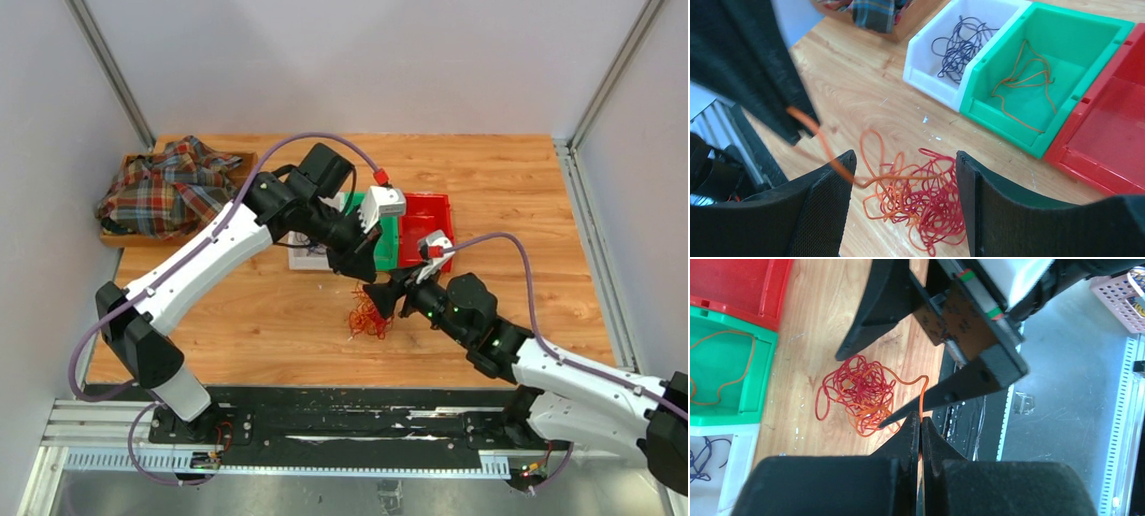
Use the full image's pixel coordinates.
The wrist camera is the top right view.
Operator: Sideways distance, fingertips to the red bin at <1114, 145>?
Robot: Right: 243mm
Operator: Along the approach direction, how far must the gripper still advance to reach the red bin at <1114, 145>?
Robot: Roughly 79mm
